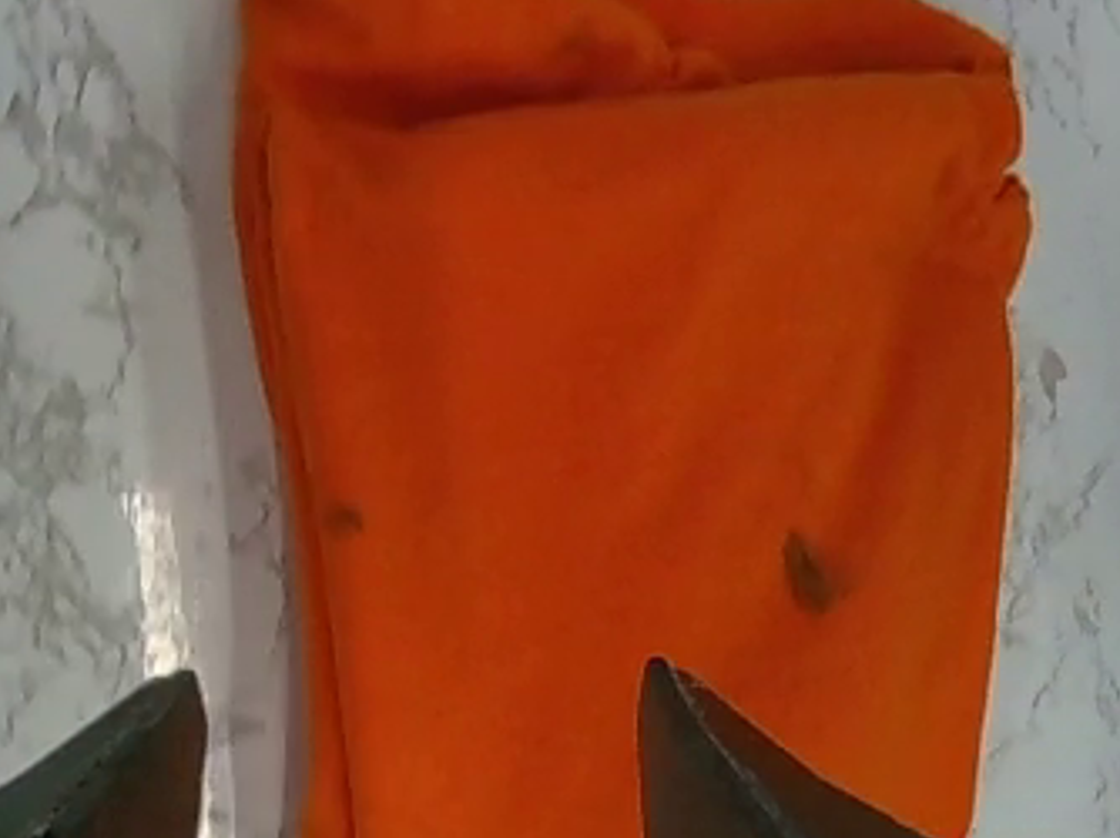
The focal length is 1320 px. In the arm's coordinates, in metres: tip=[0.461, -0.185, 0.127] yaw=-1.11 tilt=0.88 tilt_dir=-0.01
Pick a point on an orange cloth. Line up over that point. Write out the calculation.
Orange cloth: at (628, 263)
Where the gripper would land: (134, 574)
Offset right in the image: about 0.085 m
Offset up in the image: about 0.057 m
Image right, in the arm's axes = (cos(yaw), sin(yaw)) = (cos(-1.11), sin(-1.11)) = (0.445, -0.896)
Image up, in the arm's axes = (-sin(yaw), cos(yaw)) = (0.896, 0.445)
Move = offset right * image right + offset up * image up = 0.085 * (0.445, -0.896) + 0.057 * (0.896, 0.445) = (0.089, -0.051) m
Target = tip + move = (0.461, -0.185) + (0.089, -0.051) = (0.550, -0.236) m
Distance to move = sqrt(0.089^2 + (-0.051)^2) = 0.103 m
Lined up to begin with (within 0.02 m)? 0.103 >= 0.02, so no
